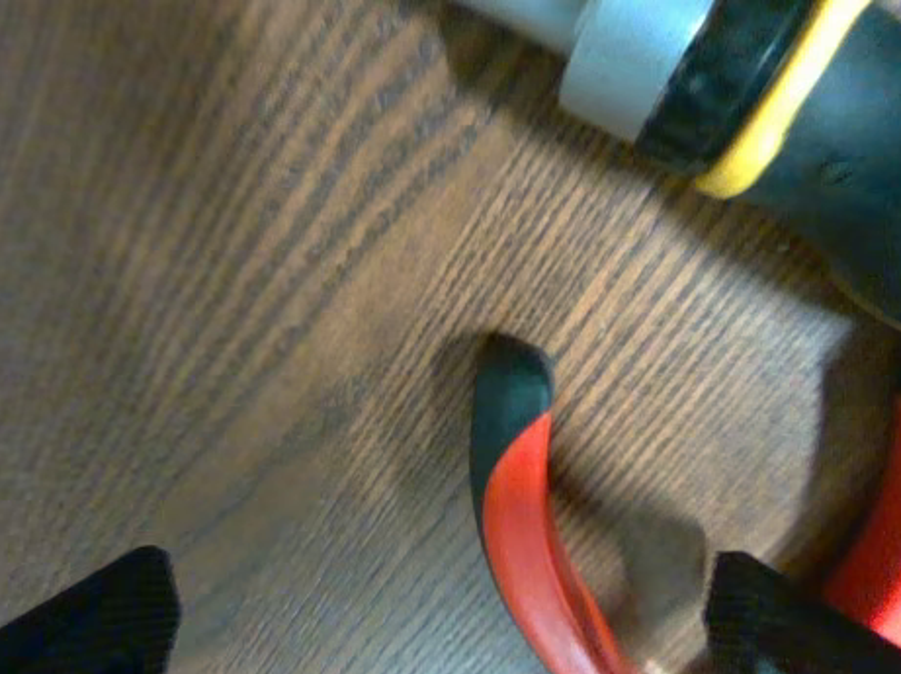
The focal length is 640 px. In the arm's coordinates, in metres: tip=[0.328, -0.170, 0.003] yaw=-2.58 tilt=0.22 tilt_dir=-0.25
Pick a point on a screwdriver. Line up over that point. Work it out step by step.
Screwdriver: pixel (857, 120)
Spot straight below the gripper: (451, 533)
Gap right in the picture ~ 0.044 m
Gap up in the picture ~ 0.064 m
Picture right, in the arm's axes = (cos(yaw), sin(yaw)) = (cos(-2.58), sin(-2.58)) = (-0.846, -0.533)
Picture up, in the arm's axes = (-sin(yaw), cos(yaw)) = (0.533, -0.846)
Move = gap right * picture right + gap up * picture up = 0.044 * (-0.846, -0.533) + 0.064 * (0.533, -0.846) = (-0.003, -0.078) m
Target = tip + move = (0.328, -0.170) + (-0.003, -0.078) = (0.325, -0.248) m
Length of the move = sqrt((-0.003)**2 + (-0.078)**2) = 0.078 m
Lined up before moving (within 0.02 m)? 0.078 >= 0.02, so no
